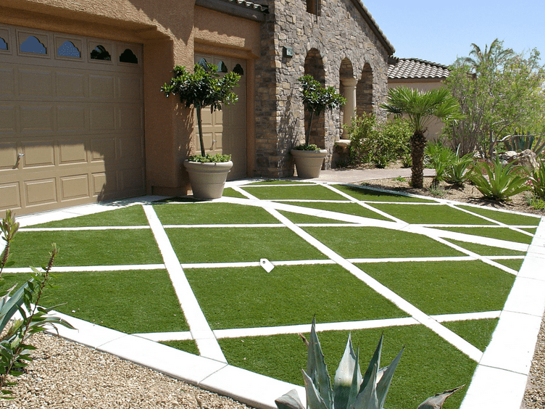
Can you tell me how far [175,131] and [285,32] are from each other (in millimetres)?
4998

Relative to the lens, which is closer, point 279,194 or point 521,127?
point 279,194

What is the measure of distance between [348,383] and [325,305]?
267cm

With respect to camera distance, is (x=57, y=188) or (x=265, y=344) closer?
(x=265, y=344)

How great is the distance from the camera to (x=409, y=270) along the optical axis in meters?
6.25

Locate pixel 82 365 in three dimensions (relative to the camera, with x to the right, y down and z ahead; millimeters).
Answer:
(-1349, 1144, 3651)

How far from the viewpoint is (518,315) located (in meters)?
4.87

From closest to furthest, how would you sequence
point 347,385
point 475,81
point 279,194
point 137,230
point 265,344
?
point 347,385 < point 265,344 < point 137,230 < point 279,194 < point 475,81

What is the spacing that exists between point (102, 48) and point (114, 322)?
681cm

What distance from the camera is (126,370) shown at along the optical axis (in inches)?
142

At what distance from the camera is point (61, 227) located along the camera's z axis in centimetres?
787

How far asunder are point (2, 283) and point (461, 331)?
3641mm

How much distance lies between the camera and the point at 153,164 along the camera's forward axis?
1084cm

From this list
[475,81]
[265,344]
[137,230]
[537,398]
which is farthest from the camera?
[475,81]

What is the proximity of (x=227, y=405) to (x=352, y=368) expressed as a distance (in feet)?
3.86

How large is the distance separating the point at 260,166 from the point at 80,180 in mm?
5524

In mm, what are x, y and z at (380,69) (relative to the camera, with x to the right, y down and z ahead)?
(4191, -5263, 19931)

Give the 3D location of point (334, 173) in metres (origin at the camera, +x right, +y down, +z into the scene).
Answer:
(1.89, -0.94, 15.66)

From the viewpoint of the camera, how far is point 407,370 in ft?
12.3

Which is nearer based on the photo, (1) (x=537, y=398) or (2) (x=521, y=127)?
(1) (x=537, y=398)

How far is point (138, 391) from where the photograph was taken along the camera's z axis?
335 centimetres

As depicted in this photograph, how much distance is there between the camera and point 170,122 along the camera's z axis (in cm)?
1046

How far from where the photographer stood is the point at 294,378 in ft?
11.8
